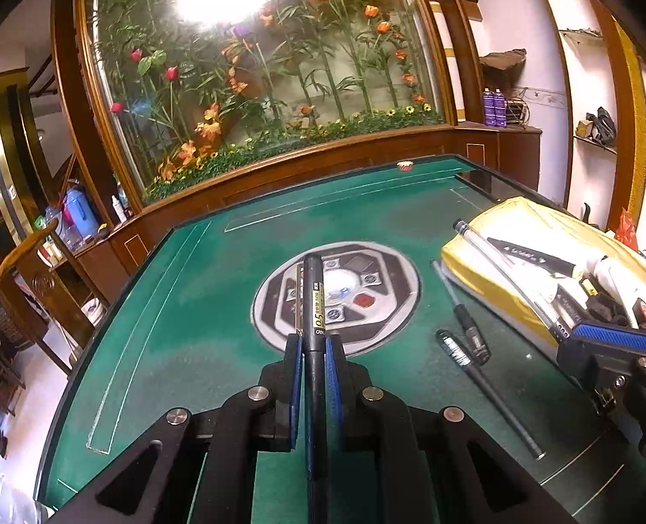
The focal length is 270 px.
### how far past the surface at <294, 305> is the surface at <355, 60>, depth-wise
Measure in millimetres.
770mm

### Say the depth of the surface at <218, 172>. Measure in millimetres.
1227mm

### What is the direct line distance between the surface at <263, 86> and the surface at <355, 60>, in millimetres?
486mm

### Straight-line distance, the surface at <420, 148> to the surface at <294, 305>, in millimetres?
1261mm

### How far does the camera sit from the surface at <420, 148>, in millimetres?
1230mm

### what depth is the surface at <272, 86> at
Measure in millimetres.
1075mm

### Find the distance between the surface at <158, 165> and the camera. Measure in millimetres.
1187mm

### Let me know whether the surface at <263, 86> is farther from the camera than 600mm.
yes

